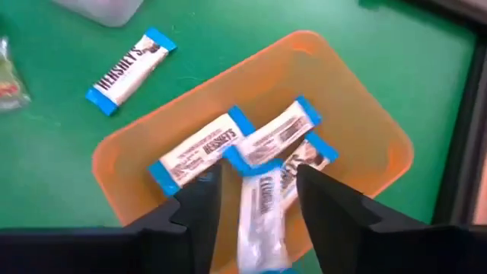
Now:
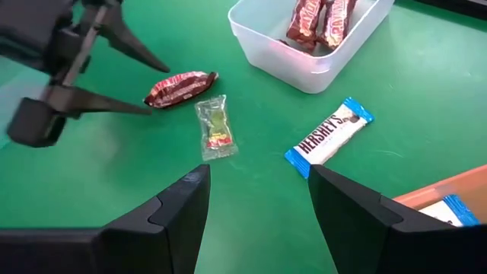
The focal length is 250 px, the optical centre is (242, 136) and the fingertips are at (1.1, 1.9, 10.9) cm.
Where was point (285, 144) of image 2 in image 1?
[86, 83]
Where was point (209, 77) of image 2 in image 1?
out of view
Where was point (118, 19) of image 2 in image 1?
out of view
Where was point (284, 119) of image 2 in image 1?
[84, 57]
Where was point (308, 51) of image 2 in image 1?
out of view
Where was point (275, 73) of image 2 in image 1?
[72, 7]
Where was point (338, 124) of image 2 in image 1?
[137, 56]
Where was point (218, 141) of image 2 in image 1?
[2, 91]
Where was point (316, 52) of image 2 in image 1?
out of view
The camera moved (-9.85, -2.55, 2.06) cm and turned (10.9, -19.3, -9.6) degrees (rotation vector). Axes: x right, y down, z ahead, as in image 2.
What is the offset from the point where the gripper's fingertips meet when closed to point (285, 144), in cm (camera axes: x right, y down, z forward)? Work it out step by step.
In image 1: (86, 83)
Lens distortion: small
Without the rotation = (86, 83) rotated by (-10.9, 19.3, 9.6) degrees = (193, 120)
Parallax in x = 193 - 285 = -92 px
Pixels from centre = 193 - 242 = -49 px
Depth = (focal length * move right - pixels from centre * move ahead) / parallax = (250 * (-9.85) - (-49) * 2.06) / (-92) = (-2462.5 - (-100.94)) / (-92) = -2361.56 / (-92) = 25.7 cm
Right of the camera = (x - centre x) * depth / focal length = (285 - 242) * 25.7 / 250 = 4.4 cm
Down from the camera = (y - centre y) * depth / focal length = (144 - 136) * 25.7 / 250 = 0.8 cm
From the fingertips = (right, down, depth) - fingertips = (4.4, 0.8, 25.7) - (1.1, 1.9, 10.9) = (3.3, -1.1, 14.8) cm
Between the fingers? no
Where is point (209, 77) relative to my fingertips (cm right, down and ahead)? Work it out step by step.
In image 1: out of view, so can't triangulate
Depth: about 28.3 cm
Right of the camera = (x - centre x) * depth / focal length = (209 - 242) * 28.3 / 250 = -3.7 cm
Down from the camera = (y - centre y) * depth / focal length = (77 - 136) * 28.3 / 250 = -6.7 cm
From the fingertips = (right, down, depth) - fingertips = (-3.7, -6.7, 28.3) - (1.1, 1.9, 10.9) = (-4.8, -8.6, 17.4) cm
Between the fingers? no
